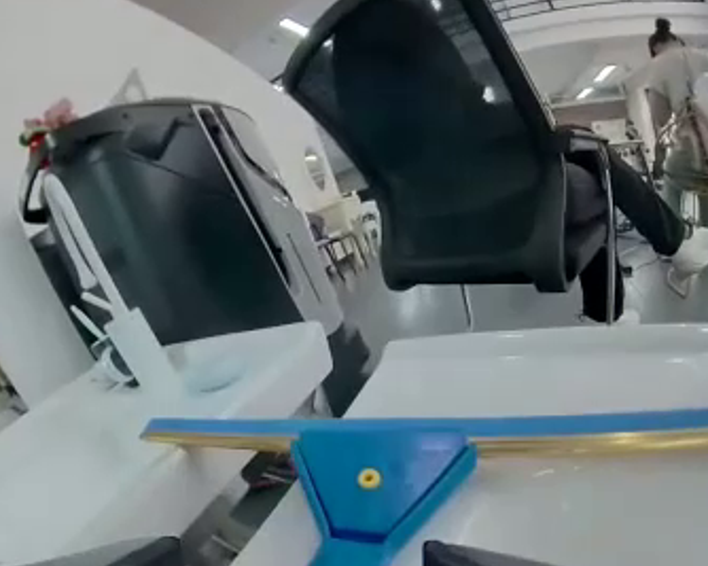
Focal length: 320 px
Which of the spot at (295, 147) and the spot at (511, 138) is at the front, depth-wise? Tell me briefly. The spot at (511, 138) is closer to the camera.
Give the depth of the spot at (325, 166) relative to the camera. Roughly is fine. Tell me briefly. It's roughly 439 cm from the lens.
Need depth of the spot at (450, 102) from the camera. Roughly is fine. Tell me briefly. It's 61 cm away.
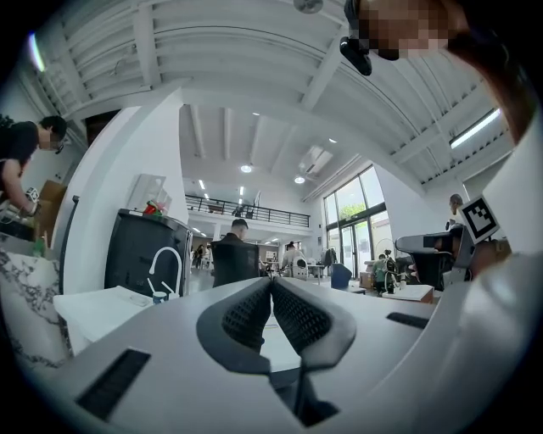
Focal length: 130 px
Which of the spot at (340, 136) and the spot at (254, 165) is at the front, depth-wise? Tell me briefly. The spot at (340, 136) is closer to the camera.
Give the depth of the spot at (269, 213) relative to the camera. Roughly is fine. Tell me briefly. It's roughly 748 cm from the lens.
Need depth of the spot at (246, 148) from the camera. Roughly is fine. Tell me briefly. It's 652 cm away.
